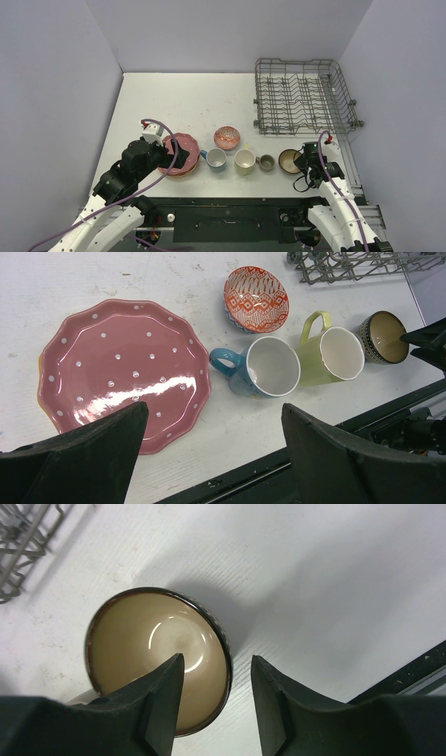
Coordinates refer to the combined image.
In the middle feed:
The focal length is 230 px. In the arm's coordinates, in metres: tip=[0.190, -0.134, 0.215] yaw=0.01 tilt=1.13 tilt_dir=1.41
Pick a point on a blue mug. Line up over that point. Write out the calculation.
Blue mug: pixel (268, 367)
Where the gripper would land: (176, 417)
Offset right in the image: about 0.140 m
Offset up in the image: about 0.082 m
Image right, in the arm's axes = (cos(yaw), sin(yaw)) = (cos(0.01), sin(0.01)) = (1.000, 0.010)
Image up, in the arm's axes = (-sin(yaw), cos(yaw)) = (-0.010, 1.000)
Move = offset right * image right + offset up * image up = 0.140 * (1.000, 0.010) + 0.082 * (-0.010, 1.000) = (0.139, 0.083) m
New position = tip + move = (0.190, -0.134) + (0.139, 0.083) = (0.329, -0.051) m
Distance to move = sqrt(0.139^2 + 0.083^2) = 0.162 m
Lined up to begin with (within 0.02 m)? 0.162 >= 0.02, so no
